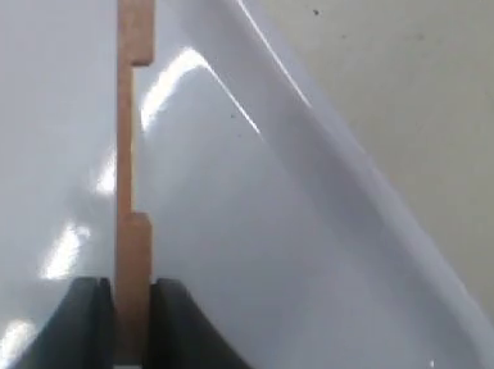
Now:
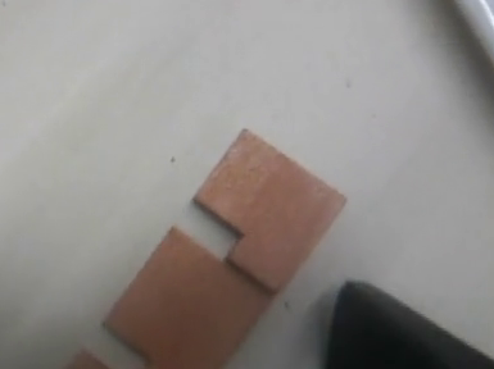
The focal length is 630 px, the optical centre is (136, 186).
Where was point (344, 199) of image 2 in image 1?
out of view
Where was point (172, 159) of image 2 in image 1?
out of view
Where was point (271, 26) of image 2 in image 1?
out of view
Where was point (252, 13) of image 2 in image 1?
out of view
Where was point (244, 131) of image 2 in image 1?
out of view
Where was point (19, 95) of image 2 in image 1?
out of view
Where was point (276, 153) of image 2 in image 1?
out of view
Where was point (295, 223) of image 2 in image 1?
out of view
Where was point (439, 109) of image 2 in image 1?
out of view
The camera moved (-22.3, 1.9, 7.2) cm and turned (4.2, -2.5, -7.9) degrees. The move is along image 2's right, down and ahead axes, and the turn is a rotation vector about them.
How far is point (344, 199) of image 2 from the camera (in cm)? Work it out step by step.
Same point in image 1: out of view, so can't triangulate
Estimated depth ≈ 13.2 cm
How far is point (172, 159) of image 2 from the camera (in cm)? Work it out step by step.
Same point in image 1: out of view, so can't triangulate
Estimated depth ≈ 13.6 cm
